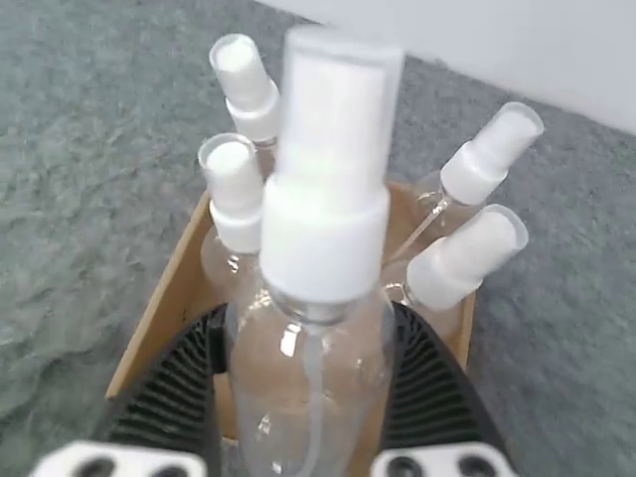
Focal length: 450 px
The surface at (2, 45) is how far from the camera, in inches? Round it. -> It's about 17 inches away.
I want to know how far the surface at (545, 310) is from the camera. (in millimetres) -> Around 355 millimetres.
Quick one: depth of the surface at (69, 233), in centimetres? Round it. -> Estimated at 34 centimetres.
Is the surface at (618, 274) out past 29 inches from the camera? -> no
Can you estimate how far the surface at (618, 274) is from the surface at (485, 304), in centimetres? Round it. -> The distance is about 13 centimetres.
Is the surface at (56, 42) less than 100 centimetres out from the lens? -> yes
